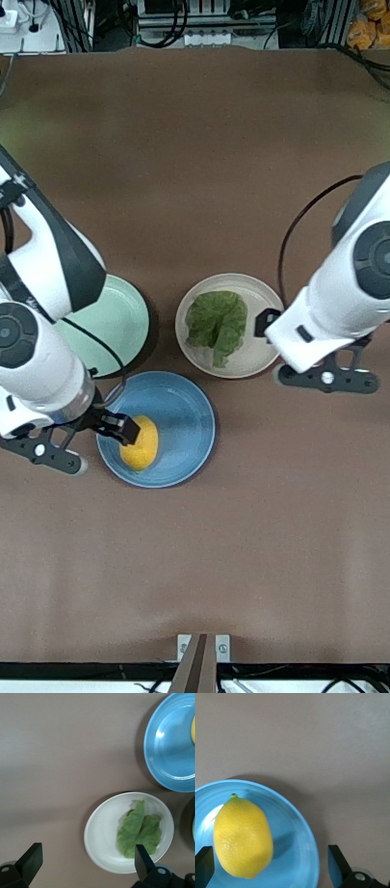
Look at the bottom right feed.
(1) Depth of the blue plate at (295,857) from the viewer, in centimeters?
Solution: Approx. 22.7 centimeters.
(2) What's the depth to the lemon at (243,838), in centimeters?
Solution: Approx. 18.8 centimeters.
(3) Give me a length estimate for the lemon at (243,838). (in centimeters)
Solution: Approx. 9.1 centimeters.
